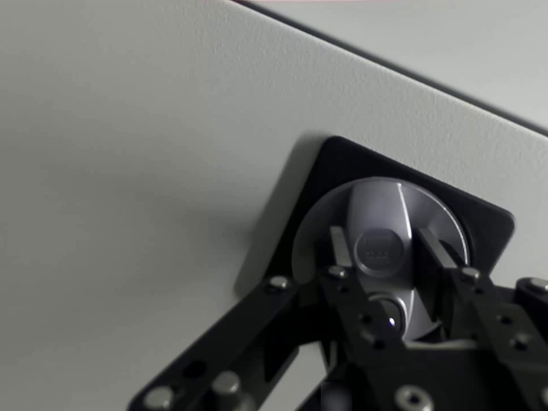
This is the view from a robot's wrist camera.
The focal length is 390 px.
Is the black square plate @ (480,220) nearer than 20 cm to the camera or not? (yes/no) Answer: yes
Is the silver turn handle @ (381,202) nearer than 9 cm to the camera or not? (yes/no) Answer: no
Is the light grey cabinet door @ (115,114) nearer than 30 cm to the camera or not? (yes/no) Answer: yes
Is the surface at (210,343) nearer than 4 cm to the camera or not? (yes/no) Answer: no
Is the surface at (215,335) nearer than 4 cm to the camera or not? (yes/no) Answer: no
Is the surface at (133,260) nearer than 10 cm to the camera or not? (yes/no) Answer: no
